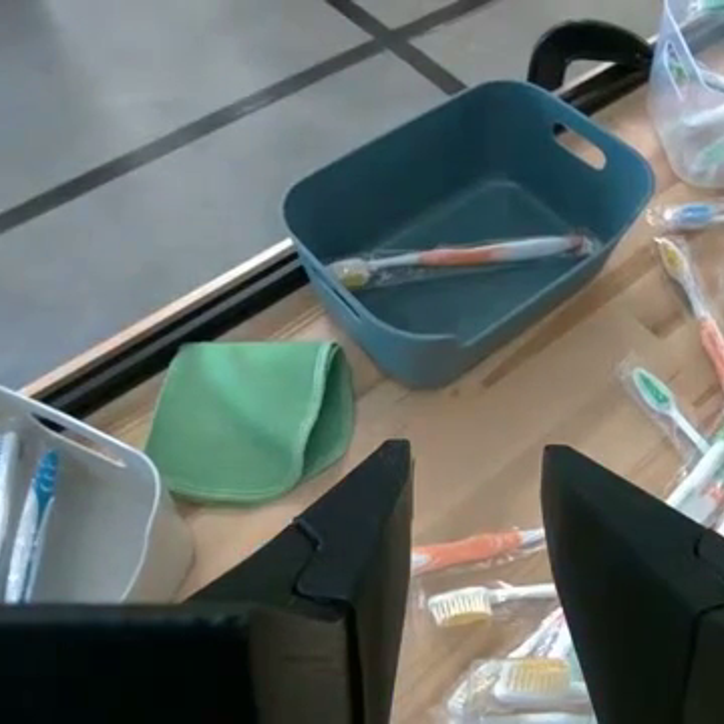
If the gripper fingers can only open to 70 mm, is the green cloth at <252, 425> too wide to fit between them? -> yep
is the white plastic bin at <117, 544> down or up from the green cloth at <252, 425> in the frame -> down
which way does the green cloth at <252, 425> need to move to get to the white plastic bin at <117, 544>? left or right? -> left
